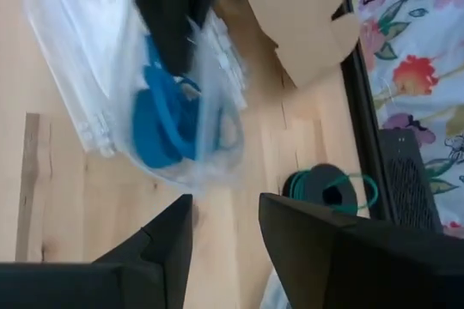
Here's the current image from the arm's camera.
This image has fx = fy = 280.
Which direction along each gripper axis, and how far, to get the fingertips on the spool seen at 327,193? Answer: 11.6 centimetres to the right, 7.6 centimetres down, 14.9 centimetres forward
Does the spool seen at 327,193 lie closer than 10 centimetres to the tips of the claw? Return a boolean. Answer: False
